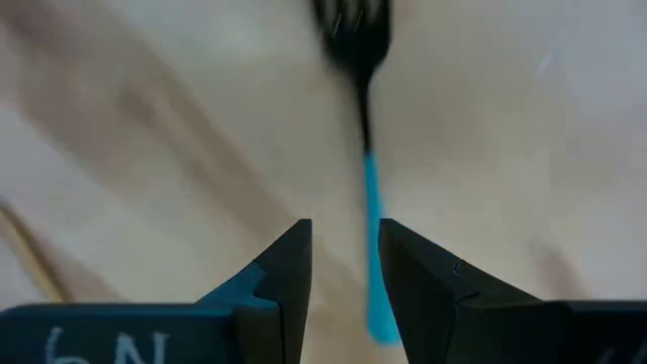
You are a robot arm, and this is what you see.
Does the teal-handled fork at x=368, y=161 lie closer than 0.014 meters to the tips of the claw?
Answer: No.
